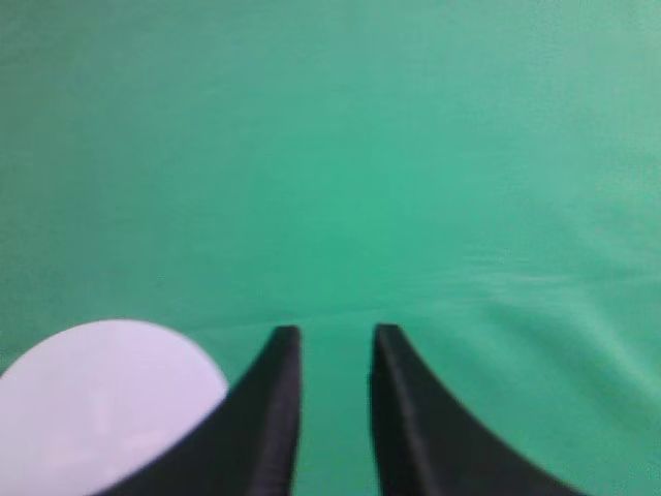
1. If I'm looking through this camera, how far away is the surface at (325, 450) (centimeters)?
roughly 24.9 centimeters
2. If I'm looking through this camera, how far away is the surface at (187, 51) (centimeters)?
roughly 26.1 centimeters
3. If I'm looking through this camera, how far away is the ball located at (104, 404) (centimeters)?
roughly 24.0 centimeters
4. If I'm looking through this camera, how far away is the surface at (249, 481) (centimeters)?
roughly 6.2 centimeters
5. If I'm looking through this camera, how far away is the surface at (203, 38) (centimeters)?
roughly 26.1 centimeters
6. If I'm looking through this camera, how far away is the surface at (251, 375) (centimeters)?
roughly 9.2 centimeters
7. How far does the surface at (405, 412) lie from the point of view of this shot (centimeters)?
roughly 8.1 centimeters
